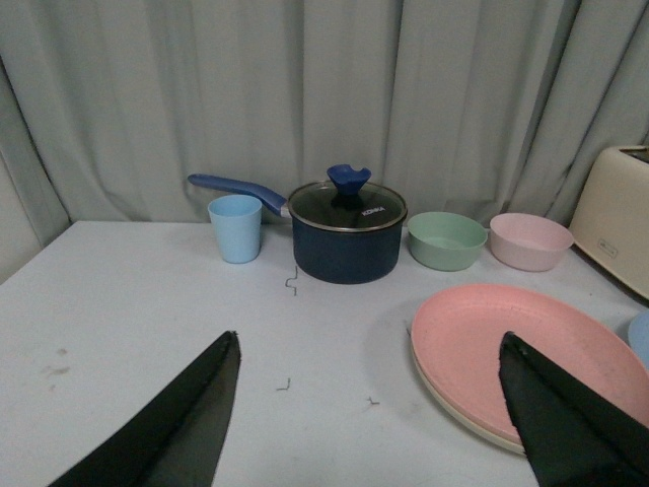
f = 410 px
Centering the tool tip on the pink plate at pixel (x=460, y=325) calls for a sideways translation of 15cm to the right.
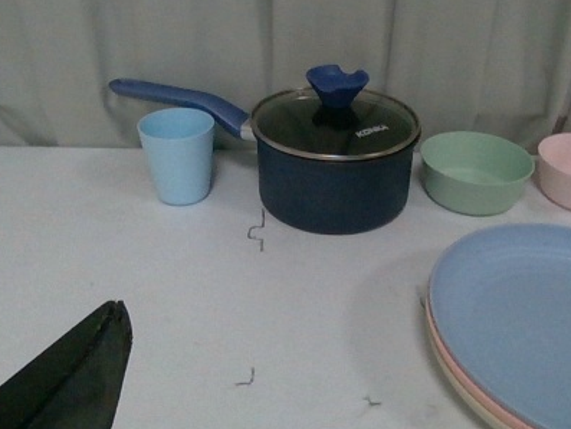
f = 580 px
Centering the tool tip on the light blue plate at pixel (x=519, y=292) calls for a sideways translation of 17cm to the right.
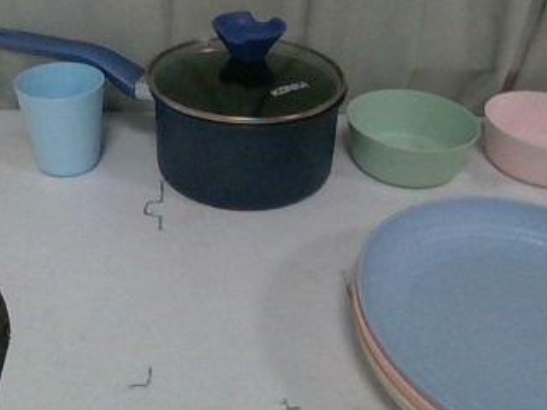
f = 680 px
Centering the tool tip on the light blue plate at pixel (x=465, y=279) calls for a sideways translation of 17cm to the right.
